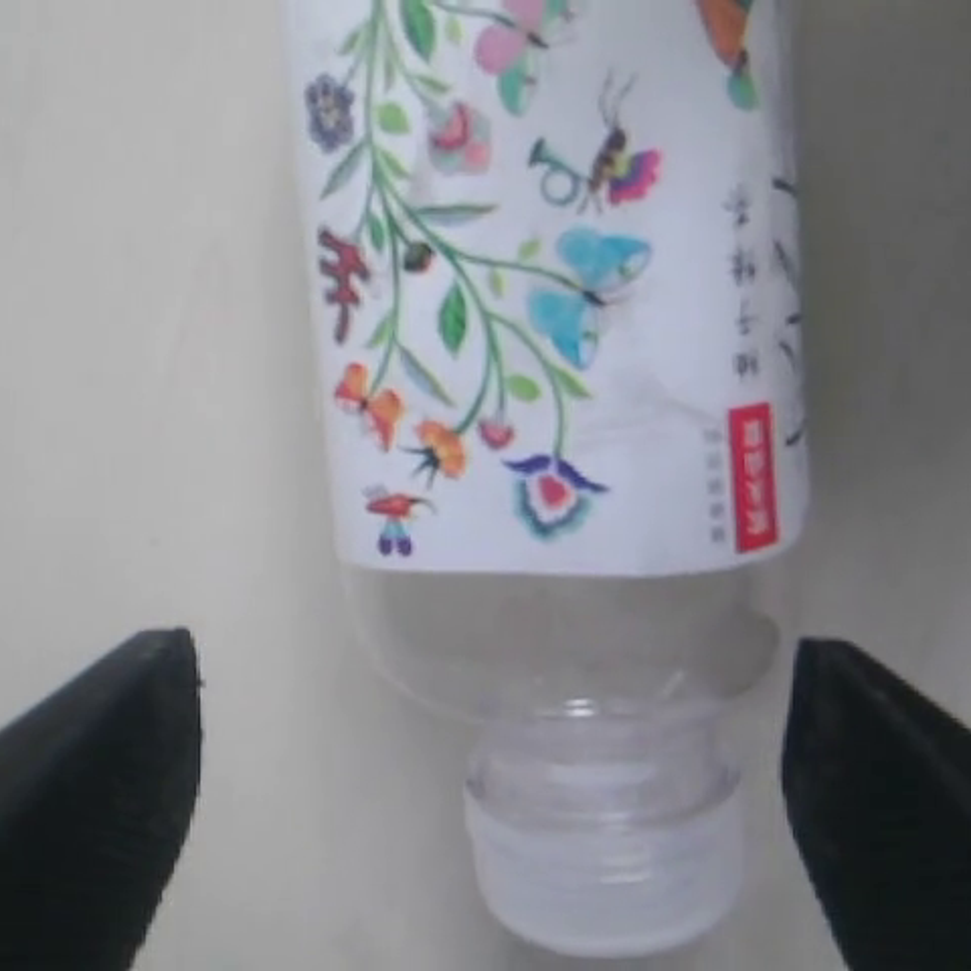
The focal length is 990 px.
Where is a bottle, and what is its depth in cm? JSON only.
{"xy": [549, 183], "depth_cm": 10.7}
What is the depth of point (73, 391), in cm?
22.0
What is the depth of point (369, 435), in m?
0.121
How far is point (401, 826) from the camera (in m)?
0.201
